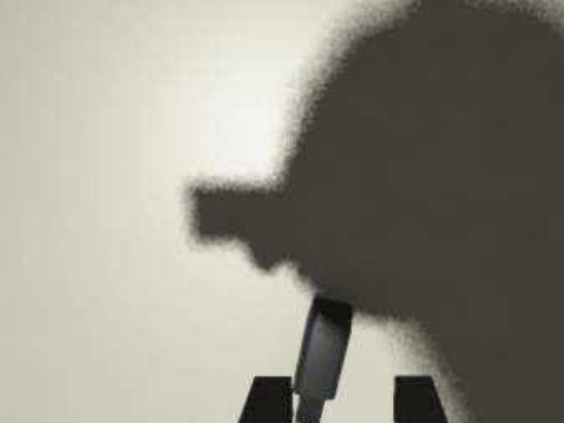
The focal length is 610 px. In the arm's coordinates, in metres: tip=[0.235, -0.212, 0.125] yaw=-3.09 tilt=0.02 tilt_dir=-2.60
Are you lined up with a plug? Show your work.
Plug: pixel (322, 356)
Where the gripper would land: (339, 285)
Error right in the image ≈ -0.005 m
Error up in the image ≈ -0.019 m
Image right, in the arm's axes = (cos(yaw), sin(yaw)) = (cos(-3.09), sin(-3.09)) = (-0.999, -0.052)
Image up, in the arm's axes = (-sin(yaw), cos(yaw)) = (0.052, -0.999)
Move = error right × image right + error up × image up = -0.005 × (-0.999, -0.052) + (-0.019) × (0.052, -0.999) = (0.004, 0.019) m
Goal = tip + move = (0.235, -0.212) + (0.004, 0.019) = (0.239, -0.193) m
Distance to move = √(0.004² + 0.019²) = 0.019 m
Lined up (within 0.02 m)? 0.019 < 0.02, so yes
